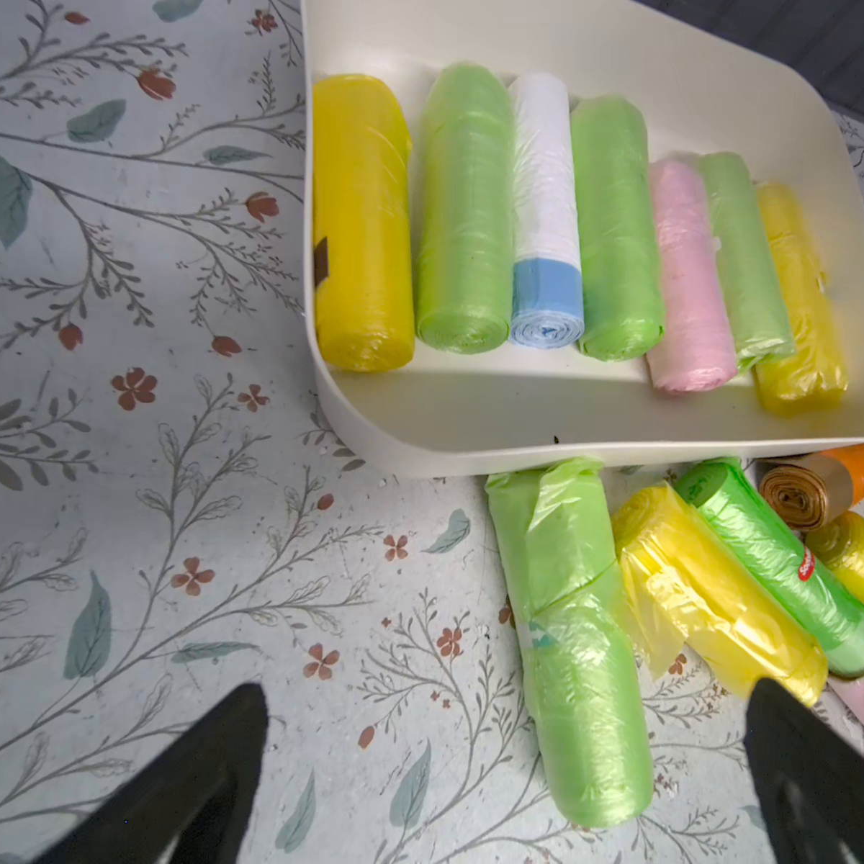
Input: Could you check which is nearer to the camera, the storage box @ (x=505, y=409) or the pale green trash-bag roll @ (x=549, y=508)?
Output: pale green trash-bag roll
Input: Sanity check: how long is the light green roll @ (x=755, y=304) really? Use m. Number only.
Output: 0.141
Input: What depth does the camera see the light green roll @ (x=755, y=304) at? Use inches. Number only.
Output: 12.0
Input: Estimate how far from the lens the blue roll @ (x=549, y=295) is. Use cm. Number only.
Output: 24.9
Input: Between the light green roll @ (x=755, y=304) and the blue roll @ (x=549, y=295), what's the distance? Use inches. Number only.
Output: 5.7
